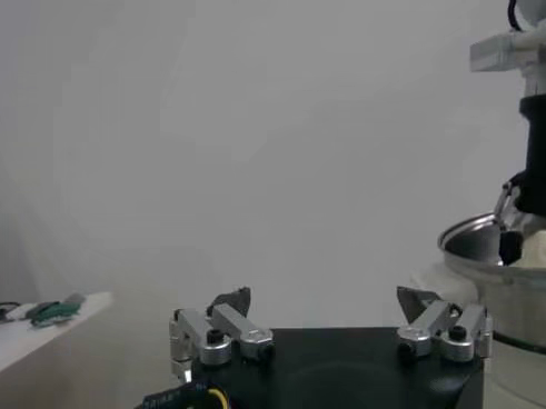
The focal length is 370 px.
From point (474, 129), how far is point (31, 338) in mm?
743

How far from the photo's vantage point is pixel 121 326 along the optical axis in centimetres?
76.9

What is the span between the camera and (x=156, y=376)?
0.766 m

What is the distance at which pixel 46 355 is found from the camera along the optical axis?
0.801 meters

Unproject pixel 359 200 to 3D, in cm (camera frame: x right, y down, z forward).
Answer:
(16.1, -0.7, 66.5)

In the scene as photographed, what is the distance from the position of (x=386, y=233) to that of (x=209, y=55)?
0.466 m

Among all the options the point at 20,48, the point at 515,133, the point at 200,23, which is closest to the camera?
the point at 515,133

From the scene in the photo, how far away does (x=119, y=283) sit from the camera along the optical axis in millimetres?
762

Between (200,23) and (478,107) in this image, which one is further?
(200,23)

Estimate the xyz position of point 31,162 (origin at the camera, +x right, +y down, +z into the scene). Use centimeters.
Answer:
(-48.0, -8.3, 77.2)

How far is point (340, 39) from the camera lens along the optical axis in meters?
0.645

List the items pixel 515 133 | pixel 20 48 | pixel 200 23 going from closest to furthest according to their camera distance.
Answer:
pixel 515 133 < pixel 200 23 < pixel 20 48

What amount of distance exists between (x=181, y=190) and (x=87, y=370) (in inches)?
17.07

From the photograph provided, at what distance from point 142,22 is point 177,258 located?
45.0cm

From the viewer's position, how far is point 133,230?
29.38 inches

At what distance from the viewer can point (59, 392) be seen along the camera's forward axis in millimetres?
803

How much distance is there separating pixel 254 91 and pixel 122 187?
0.318 meters

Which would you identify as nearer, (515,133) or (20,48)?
(515,133)

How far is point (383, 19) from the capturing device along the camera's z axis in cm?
63.0

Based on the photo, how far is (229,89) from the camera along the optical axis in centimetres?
68.9

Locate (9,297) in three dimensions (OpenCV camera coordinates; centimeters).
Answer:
(-54.5, 19.3, 80.3)

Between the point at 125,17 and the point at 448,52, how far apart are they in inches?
23.58

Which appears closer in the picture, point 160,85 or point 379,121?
point 379,121
